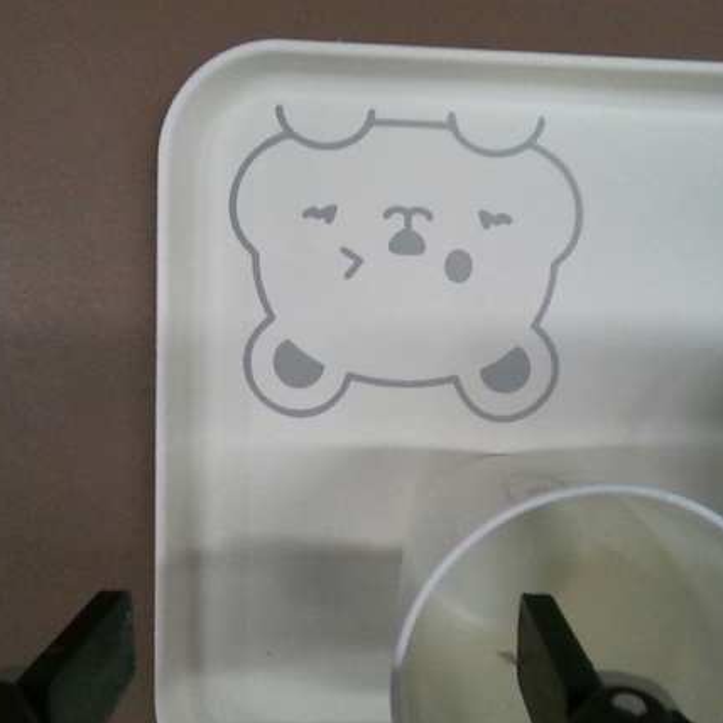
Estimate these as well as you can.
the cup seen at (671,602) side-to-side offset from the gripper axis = Right 92 millimeters
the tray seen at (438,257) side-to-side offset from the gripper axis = Right 31 millimeters
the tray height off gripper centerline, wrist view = Up 96 millimeters
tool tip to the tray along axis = 38 millimeters
